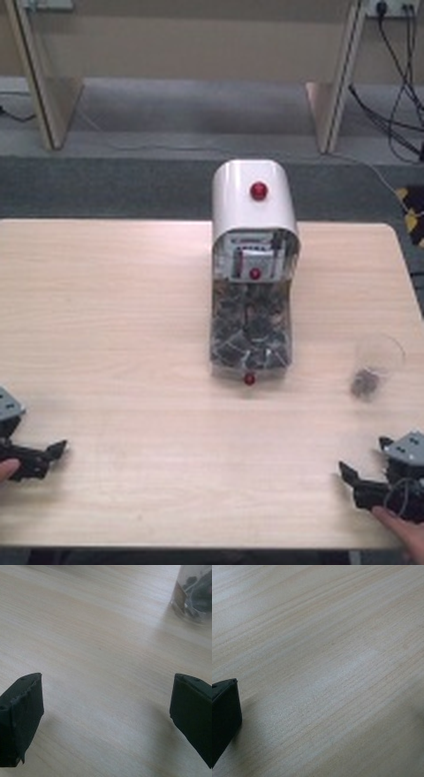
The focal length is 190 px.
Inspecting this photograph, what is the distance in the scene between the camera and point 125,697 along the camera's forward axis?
0.122 metres

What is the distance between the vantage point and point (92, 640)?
5.62 inches

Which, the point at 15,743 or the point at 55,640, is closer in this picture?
the point at 15,743

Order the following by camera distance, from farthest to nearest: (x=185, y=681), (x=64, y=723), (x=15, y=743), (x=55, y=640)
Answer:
1. (x=55, y=640)
2. (x=64, y=723)
3. (x=185, y=681)
4. (x=15, y=743)

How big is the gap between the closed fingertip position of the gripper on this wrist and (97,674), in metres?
0.017

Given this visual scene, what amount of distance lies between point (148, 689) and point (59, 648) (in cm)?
6.8

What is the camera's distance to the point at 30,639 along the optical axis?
5.48 inches

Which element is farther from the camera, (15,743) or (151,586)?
(151,586)

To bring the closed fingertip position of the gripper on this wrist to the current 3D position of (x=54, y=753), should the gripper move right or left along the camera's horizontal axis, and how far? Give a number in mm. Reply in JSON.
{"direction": "left", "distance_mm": 27}

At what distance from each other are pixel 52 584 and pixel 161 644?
112 millimetres

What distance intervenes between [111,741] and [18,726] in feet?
0.191

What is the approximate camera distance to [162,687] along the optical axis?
128 millimetres

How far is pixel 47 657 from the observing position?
0.132 metres

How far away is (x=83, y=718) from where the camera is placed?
0.371 feet

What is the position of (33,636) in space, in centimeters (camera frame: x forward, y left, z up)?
(14.1, 5.4, 2.6)

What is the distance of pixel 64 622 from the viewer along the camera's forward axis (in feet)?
0.492

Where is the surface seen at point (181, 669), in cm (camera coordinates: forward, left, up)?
(13.5, -5.1, 0.1)

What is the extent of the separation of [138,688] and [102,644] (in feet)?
0.136

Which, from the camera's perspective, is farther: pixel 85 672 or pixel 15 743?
pixel 85 672

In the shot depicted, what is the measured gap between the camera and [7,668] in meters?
0.125

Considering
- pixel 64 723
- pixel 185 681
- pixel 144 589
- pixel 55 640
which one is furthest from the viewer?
pixel 144 589

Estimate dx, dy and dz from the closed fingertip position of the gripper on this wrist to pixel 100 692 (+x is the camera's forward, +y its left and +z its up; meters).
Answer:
(0.009, 0.002, -0.007)

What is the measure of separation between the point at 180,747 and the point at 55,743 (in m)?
0.069

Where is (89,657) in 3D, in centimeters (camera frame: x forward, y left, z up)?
(13.5, 1.2, 1.0)

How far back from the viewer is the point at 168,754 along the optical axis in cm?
10.7

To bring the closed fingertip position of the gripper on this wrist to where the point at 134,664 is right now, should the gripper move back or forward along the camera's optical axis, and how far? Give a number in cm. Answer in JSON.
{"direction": "forward", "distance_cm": 2.2}

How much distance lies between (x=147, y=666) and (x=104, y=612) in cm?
5.9
